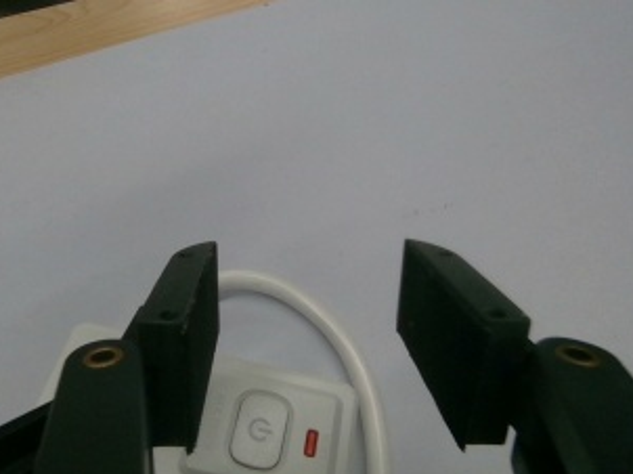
The object referred to as the power button is roughly 1.9 centimeters long.
Width-wise, the power button comes in at 1.3 centimeters.
The white power strip sits 11.6 centimeters from the camera.
The straight-line distance between the white power strip at (275, 441) and the power button at (263, 414) is 0.8 centimeters.
